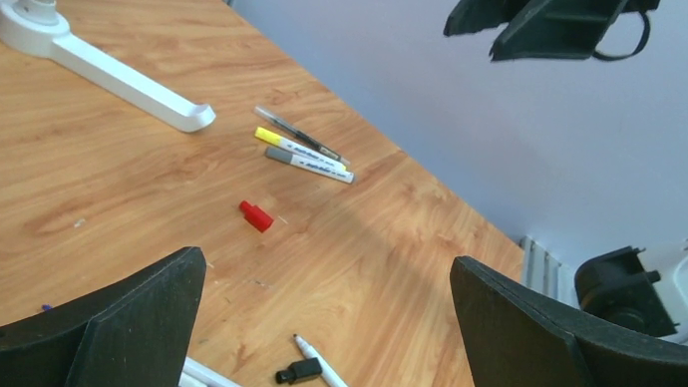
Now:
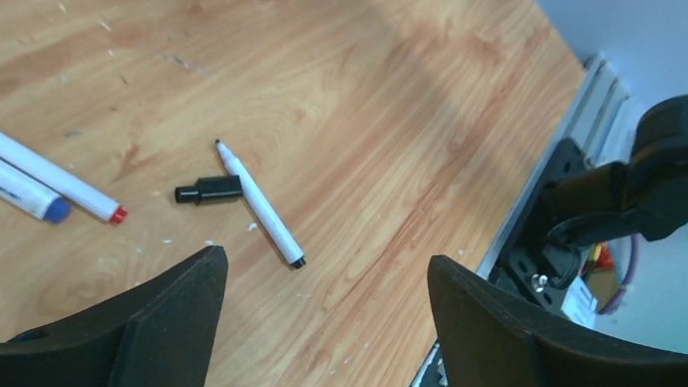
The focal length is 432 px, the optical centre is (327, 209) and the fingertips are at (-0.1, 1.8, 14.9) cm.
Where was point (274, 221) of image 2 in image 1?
out of view
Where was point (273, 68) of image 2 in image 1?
[316, 279]
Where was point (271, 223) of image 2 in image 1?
out of view
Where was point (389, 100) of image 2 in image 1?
[396, 291]
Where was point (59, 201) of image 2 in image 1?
out of view
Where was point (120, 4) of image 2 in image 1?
[216, 250]
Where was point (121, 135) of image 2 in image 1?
[232, 338]
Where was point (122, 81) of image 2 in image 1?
[226, 301]
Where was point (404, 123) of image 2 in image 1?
[411, 306]
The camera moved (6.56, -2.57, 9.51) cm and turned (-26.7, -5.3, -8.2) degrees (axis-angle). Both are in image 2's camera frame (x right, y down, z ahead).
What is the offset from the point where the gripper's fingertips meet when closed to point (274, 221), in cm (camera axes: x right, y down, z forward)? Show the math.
Same point in image 1: out of view, so can't triangulate
Depth by eye ≈ 24.0 cm
Right of the camera = (x - centre x) · depth / focal length = (274 - 327) · 24.0 / 432 = -2.9 cm
Down from the camera = (y - centre y) · depth / focal length = (221 - 209) · 24.0 / 432 = 0.7 cm
Offset = (right, down, depth) - fingertips = (-2.9, 0.7, 24.0) - (-0.1, 1.8, 14.9) = (-2.8, -1.1, 9.1) cm
Is that point where the fingertips would close? no
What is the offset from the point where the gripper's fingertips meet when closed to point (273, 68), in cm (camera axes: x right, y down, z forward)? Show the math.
Same point in image 1: (316, 279)
Lens distortion: small
Without the rotation = (316, 279) rotated by (26.7, 5.3, 8.2) degrees = (362, 74)
Shift in x = 362 - 273 = 89 px
Pixels from centre = 362 - 327 = 35 px
Depth = (focal length · move right - pixels from centre · move ahead) / shift = (432 · 6.56 - 35 · 9.51) / 89 = (2833.92 - 332.85) / 89 = 2501.07 / 89 = 28.1 cm
Right of the camera = (x - centre x) · depth / focal length = (273 - 327) · 28.1 / 432 = -3.5 cm
Down from the camera = (y - centre y) · depth / focal length = (68 - 209) · 28.1 / 432 = -9.2 cm
Offset = (right, down, depth) - fingertips = (-3.5, -9.2, 28.1) - (-0.1, 1.8, 14.9) = (-3.4, -11.0, 13.2) cm
Is that point where the fingertips would close? no
